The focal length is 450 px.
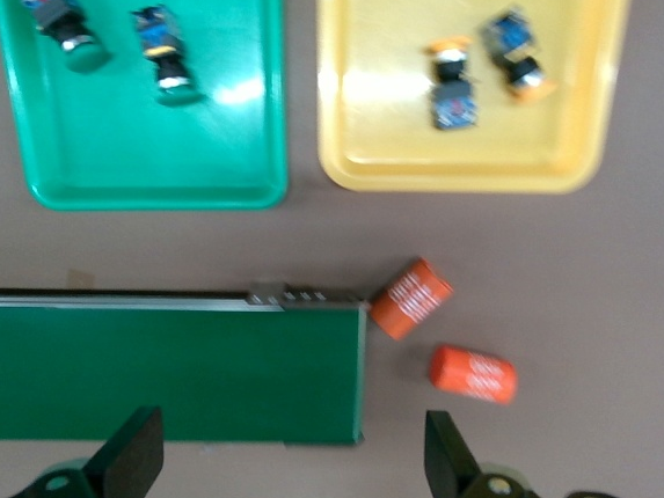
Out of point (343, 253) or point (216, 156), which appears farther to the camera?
point (343, 253)

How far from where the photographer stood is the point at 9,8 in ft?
1.299

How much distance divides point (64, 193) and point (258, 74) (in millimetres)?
228

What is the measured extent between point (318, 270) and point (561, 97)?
29.7 cm

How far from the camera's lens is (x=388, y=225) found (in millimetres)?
471

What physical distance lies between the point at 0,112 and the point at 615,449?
0.784 meters

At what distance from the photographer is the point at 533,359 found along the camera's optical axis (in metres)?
0.514

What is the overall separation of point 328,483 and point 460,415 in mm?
187

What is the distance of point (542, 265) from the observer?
1.587 ft

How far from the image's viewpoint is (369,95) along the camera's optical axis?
43.6cm

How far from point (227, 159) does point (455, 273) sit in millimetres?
268

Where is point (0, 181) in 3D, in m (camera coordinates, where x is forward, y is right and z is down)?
(0.453, -0.340, -0.069)

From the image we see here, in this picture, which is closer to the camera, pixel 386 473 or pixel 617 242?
pixel 617 242

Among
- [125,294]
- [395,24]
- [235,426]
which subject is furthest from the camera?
[125,294]

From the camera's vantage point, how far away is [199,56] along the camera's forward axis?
0.425 m

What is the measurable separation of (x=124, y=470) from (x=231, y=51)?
39.4cm

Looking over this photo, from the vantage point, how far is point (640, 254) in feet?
1.579

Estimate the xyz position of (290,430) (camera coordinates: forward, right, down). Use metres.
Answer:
(0.453, -0.043, 0.185)

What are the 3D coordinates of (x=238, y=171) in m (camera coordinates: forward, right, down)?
(0.452, -0.095, -0.078)

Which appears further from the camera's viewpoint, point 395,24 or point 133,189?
point 133,189

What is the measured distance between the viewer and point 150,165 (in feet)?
1.475

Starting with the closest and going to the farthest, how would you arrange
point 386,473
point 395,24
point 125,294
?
point 395,24, point 125,294, point 386,473

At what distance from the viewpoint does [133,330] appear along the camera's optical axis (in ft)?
1.383
